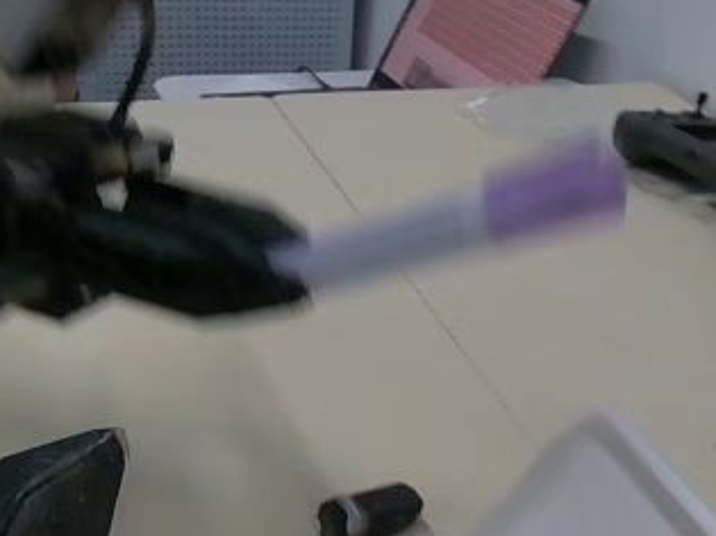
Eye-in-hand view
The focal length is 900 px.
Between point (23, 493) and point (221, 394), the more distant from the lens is point (221, 394).
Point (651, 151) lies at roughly 28 in from the camera.
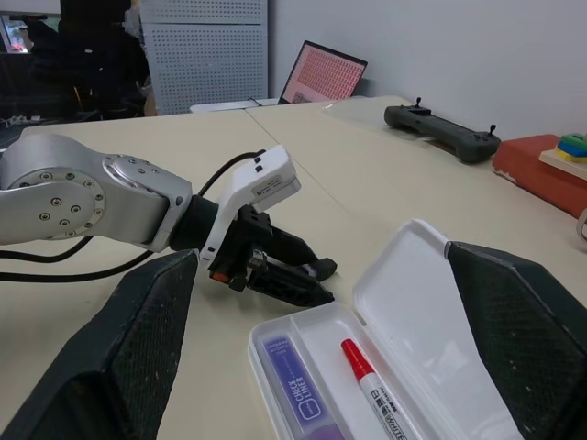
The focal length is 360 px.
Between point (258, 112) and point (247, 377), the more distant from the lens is point (258, 112).
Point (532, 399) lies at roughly 3 in from the camera.
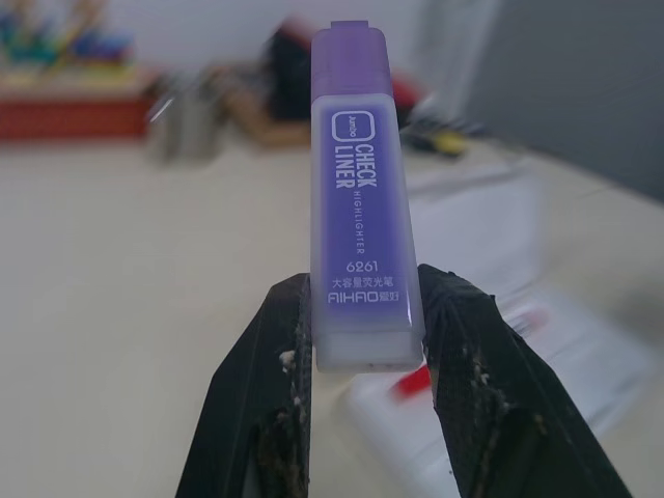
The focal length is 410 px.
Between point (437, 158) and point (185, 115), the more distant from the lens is point (437, 158).
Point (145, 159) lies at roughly 17 in from the camera.
